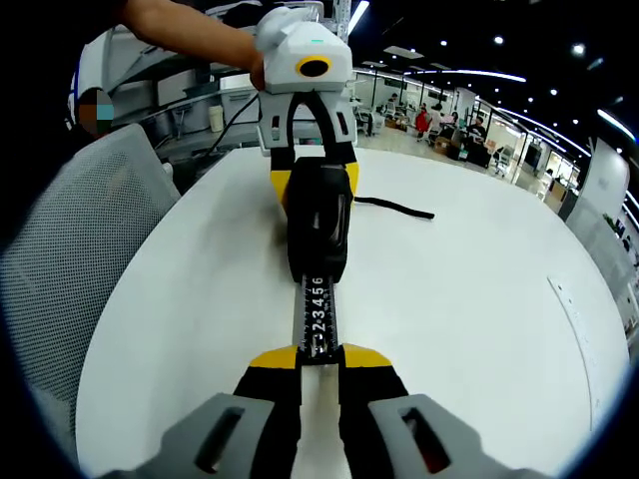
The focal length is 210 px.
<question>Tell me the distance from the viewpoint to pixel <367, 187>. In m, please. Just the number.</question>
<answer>0.322</answer>
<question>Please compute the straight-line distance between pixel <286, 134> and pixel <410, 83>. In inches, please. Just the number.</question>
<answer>256.9</answer>
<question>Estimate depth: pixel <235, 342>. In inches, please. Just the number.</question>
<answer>5.1</answer>
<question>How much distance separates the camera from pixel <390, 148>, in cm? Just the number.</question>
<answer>332.7</answer>
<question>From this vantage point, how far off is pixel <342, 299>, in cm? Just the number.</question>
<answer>16.5</answer>
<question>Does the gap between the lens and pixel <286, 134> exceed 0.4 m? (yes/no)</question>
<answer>no</answer>
